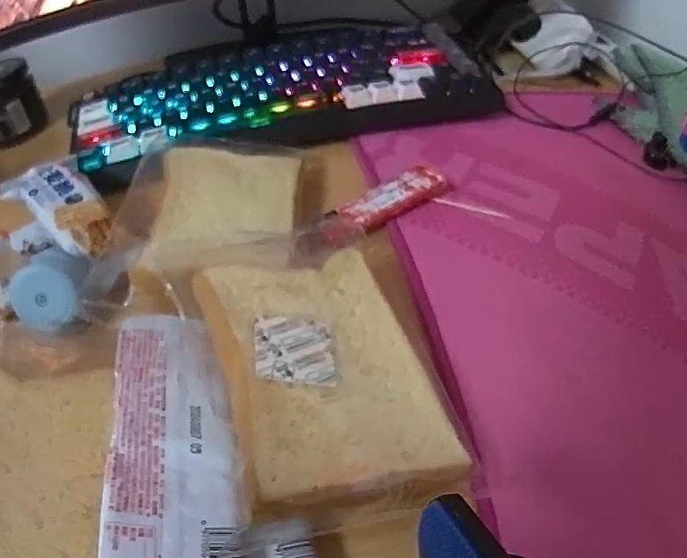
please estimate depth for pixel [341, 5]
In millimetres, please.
504

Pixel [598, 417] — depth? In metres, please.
0.216

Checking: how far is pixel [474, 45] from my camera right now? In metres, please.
0.461

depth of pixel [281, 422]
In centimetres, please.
18.0

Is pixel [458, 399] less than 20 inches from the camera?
Yes.

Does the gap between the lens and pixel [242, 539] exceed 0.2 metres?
No.

